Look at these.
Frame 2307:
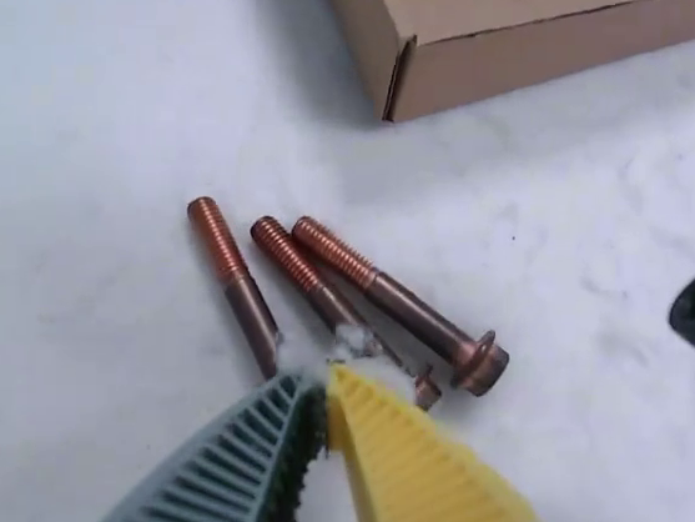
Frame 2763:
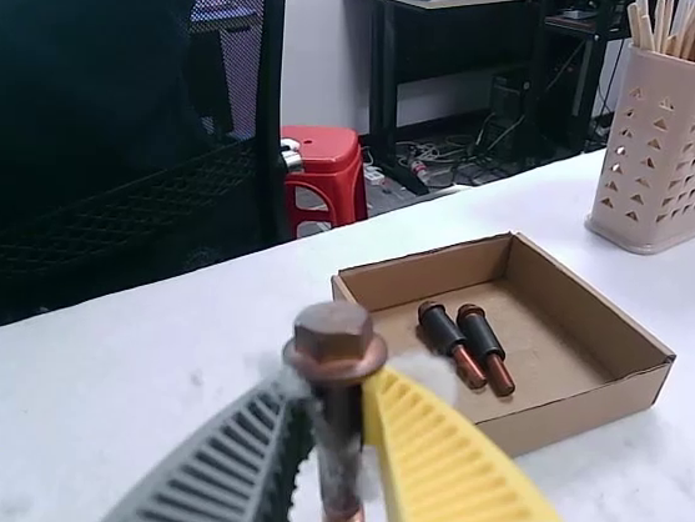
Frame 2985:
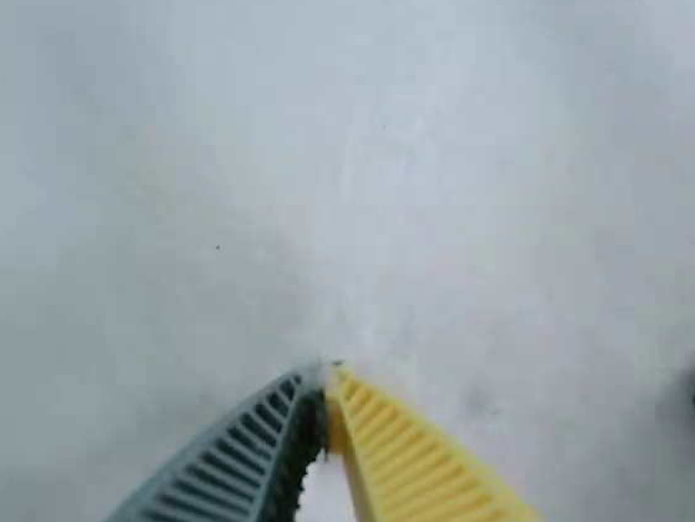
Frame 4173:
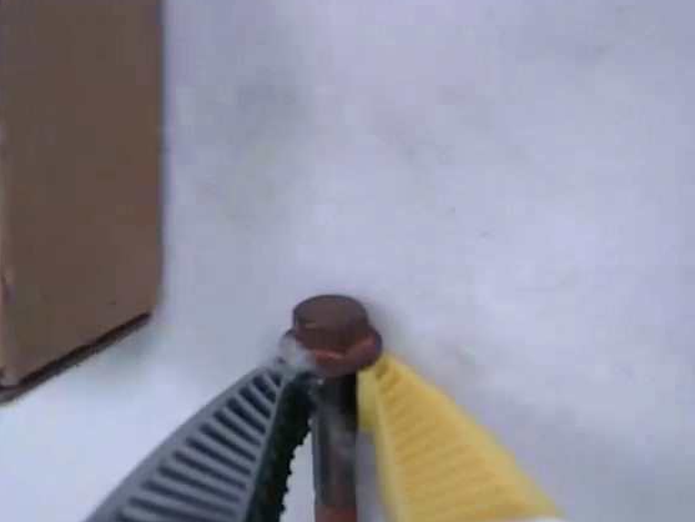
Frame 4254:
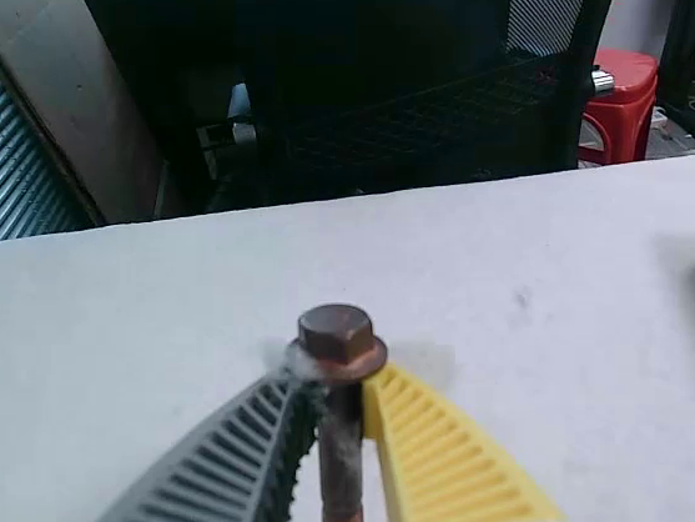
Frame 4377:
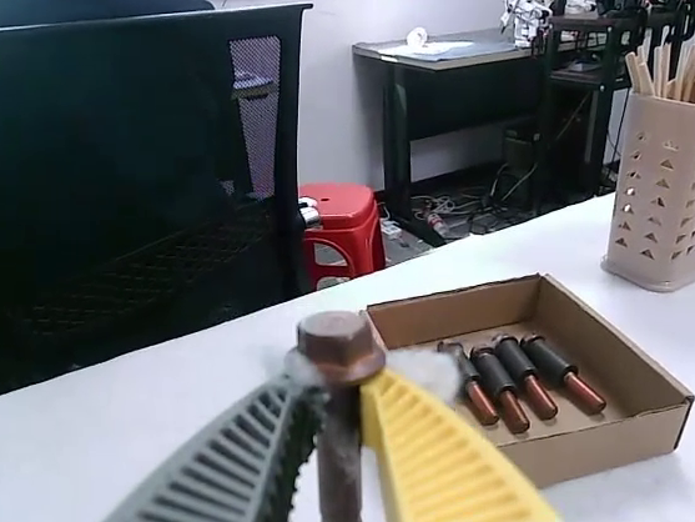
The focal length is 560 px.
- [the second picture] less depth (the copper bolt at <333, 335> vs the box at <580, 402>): the copper bolt
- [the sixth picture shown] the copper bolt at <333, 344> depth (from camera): 5 in
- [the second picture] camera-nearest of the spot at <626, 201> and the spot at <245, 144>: the spot at <626, 201>
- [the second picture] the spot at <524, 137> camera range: 93 in
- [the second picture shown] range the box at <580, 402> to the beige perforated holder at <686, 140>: 9 in
